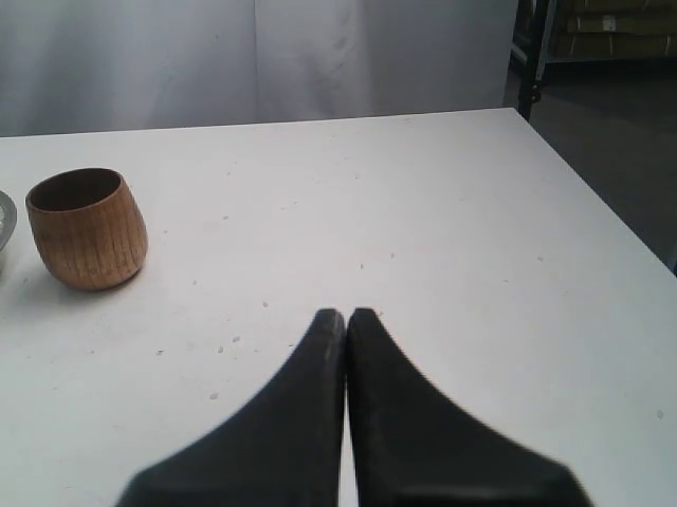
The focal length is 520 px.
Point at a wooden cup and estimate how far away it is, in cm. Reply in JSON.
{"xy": [88, 226], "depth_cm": 38.1}
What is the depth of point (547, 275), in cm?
41.4
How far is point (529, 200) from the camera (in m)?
0.509
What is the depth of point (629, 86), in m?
2.978
